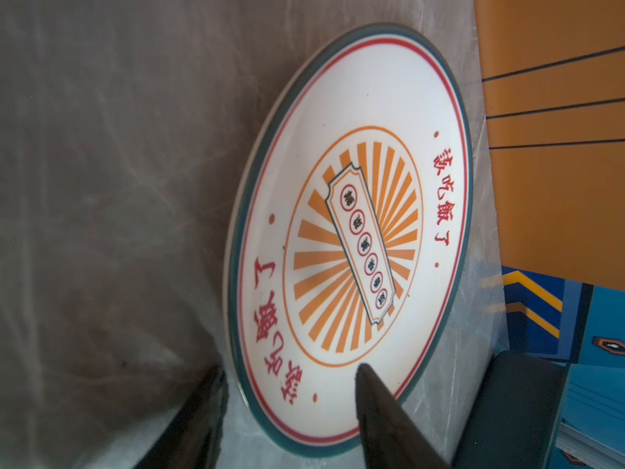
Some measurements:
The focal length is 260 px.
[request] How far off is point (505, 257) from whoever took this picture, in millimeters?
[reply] 412 millimeters.
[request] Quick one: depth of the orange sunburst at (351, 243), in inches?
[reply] 5.1 inches.
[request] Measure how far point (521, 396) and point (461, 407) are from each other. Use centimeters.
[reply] 8.1 centimeters.
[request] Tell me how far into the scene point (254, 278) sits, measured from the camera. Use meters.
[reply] 0.084 meters.
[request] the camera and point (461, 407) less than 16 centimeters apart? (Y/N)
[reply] N.
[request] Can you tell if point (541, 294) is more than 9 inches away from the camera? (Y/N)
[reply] Y.
